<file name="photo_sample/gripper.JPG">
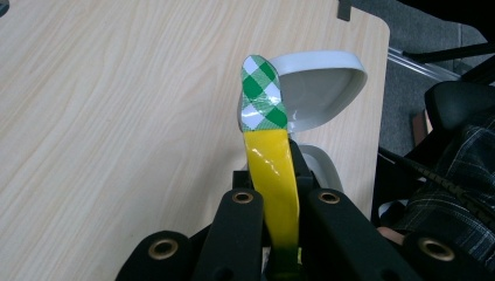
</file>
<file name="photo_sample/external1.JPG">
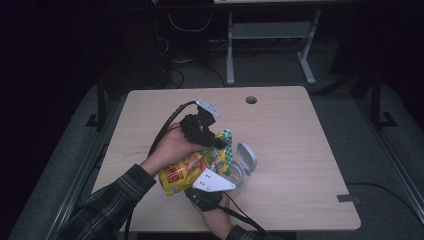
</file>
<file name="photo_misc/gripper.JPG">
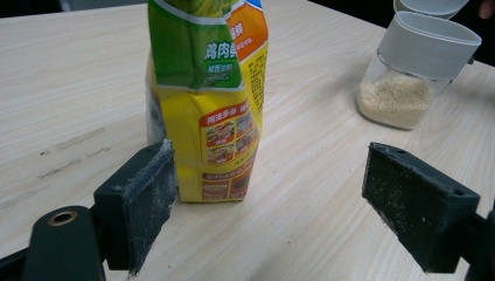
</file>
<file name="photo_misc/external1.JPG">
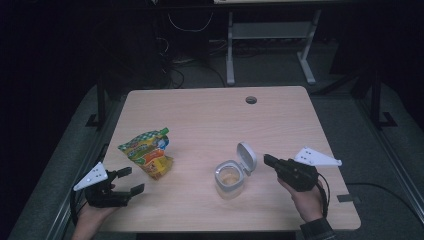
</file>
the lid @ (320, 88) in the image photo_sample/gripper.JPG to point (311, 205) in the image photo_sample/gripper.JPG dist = 0.111 metres.
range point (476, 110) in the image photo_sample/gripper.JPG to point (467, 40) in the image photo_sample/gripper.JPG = 1.563 metres.
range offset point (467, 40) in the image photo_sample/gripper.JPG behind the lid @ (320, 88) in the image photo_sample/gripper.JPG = 1.300 metres.
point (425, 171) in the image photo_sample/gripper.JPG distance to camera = 0.283 metres.
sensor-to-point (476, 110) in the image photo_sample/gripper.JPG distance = 0.353 metres.
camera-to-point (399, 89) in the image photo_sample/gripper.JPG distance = 1.231 metres.
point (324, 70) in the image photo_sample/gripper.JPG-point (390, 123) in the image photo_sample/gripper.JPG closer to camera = Point (324, 70) in the image photo_sample/gripper.JPG.
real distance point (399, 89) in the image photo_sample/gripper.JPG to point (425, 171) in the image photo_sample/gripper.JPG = 1.129 metres.
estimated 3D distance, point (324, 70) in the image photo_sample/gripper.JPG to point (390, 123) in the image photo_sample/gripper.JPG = 1.176 metres.
